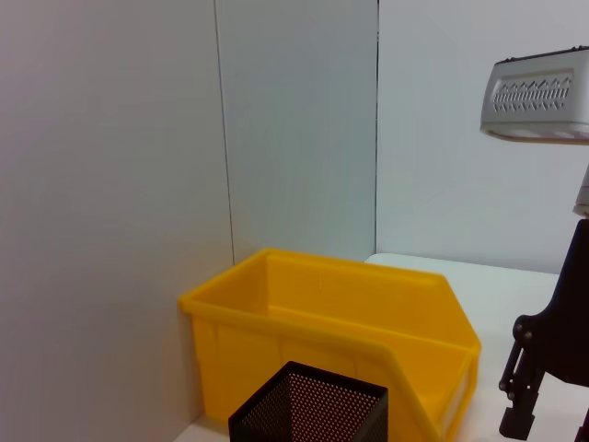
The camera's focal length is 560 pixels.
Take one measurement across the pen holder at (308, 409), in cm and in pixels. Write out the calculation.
Real size ≈ 8.6 cm
Edges: (245, 401), (387, 401)
Size in the image = 387 − 245 = 142 px
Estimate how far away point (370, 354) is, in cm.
38.2
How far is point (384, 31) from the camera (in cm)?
80.9
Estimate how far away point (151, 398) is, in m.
0.45
